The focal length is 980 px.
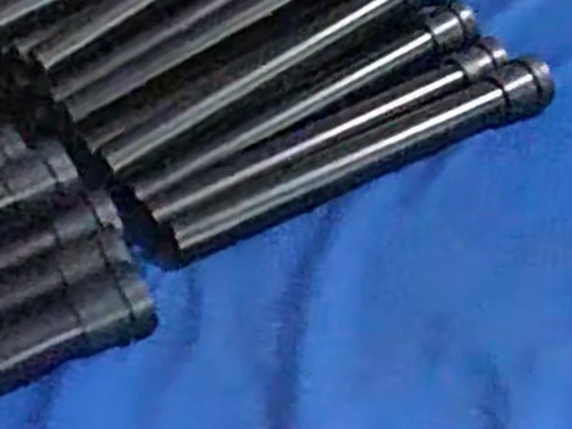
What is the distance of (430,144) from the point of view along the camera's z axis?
56.3 centimetres

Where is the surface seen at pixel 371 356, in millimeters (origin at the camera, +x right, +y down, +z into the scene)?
(39, 64, 446)

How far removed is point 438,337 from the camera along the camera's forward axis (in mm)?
451

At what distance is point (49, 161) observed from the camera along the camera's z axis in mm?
514

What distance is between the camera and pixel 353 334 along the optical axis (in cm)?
45.9

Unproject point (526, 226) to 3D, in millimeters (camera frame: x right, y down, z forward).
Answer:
(126, 7, 506)

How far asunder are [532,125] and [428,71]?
0.073 m

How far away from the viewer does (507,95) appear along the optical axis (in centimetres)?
57.5

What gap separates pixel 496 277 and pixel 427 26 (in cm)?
20.0

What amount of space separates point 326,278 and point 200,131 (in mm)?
132

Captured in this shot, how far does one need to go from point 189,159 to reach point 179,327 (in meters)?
0.117

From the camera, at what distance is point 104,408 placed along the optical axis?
0.442 m

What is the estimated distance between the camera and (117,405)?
44.2 centimetres

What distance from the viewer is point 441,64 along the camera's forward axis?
1.974 feet

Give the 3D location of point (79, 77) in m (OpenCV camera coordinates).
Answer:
(-0.126, -0.085, 0.607)

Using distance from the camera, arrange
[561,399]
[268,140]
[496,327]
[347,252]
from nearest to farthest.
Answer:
[561,399] → [496,327] → [347,252] → [268,140]

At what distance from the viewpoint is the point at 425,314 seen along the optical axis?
18.26 inches

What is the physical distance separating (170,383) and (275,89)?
212mm

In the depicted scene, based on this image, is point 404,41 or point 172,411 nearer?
point 172,411

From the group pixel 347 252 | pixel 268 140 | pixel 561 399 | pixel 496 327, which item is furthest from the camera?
pixel 268 140

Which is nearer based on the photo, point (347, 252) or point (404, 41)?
point (347, 252)

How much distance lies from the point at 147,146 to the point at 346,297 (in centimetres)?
15.6

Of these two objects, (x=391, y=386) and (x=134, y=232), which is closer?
(x=391, y=386)
